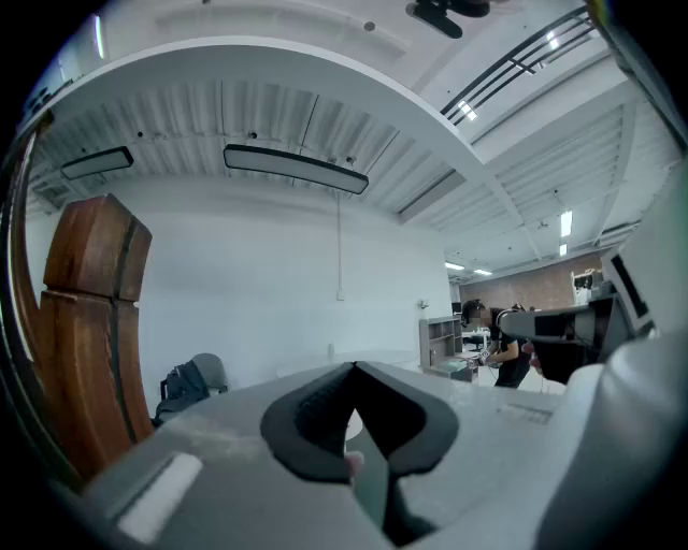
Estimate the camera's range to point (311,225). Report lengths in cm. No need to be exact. Approximately 163 centimeters
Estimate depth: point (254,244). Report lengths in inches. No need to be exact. Approximately 53 inches
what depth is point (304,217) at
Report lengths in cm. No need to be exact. Approximately 162 centimeters
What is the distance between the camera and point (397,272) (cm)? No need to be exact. Approximately 198 centimeters
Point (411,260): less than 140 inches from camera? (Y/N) Y
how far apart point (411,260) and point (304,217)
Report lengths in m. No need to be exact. Approximately 1.48 meters
